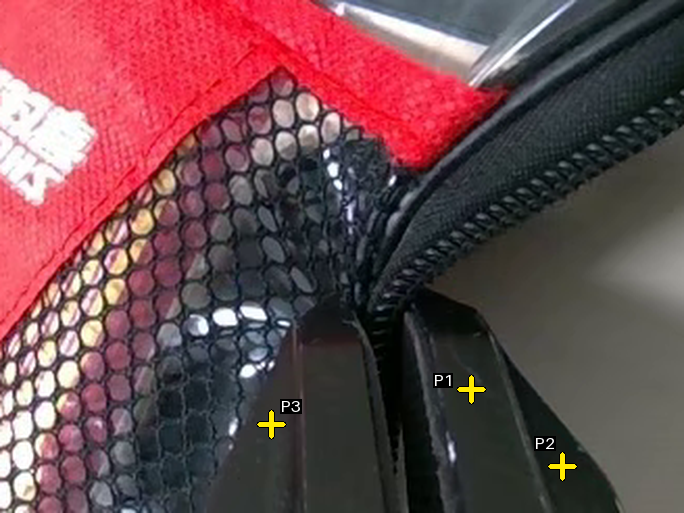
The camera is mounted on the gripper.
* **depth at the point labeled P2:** 7 centimeters
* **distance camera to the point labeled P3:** 7 centimeters
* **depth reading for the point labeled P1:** 7 centimeters
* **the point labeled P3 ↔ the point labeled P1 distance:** 2 centimeters
